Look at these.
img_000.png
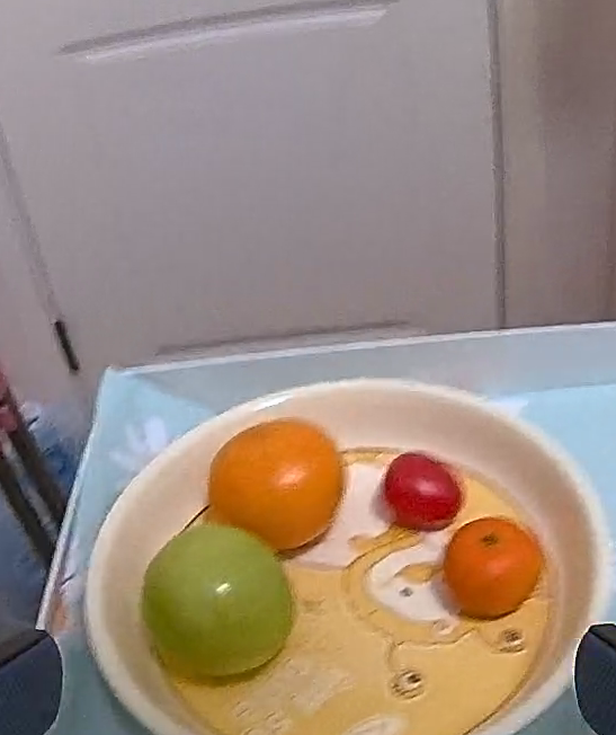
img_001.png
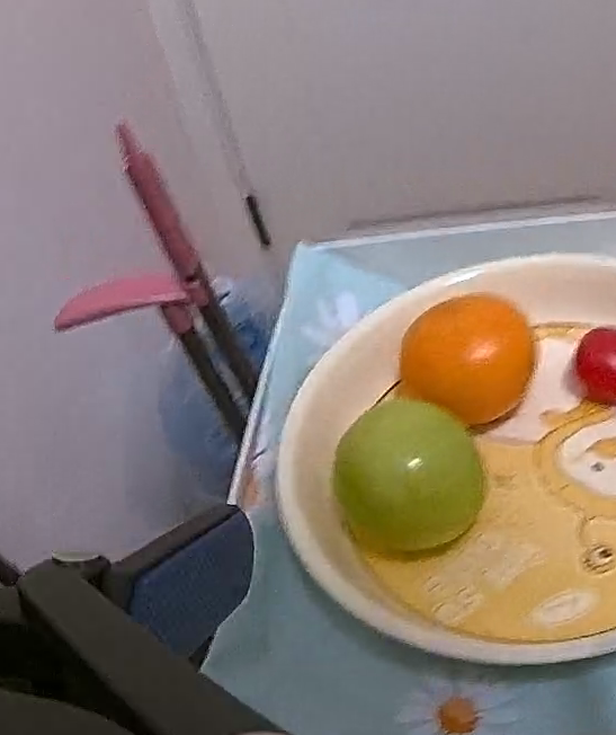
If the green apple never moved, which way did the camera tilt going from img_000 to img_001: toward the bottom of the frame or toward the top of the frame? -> toward the bottom of the frame
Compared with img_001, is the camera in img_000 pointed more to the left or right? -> right
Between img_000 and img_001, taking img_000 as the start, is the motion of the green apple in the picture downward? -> no
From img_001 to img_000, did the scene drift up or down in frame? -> down
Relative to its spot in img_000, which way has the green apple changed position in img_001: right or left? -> right
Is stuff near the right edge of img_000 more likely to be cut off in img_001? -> yes
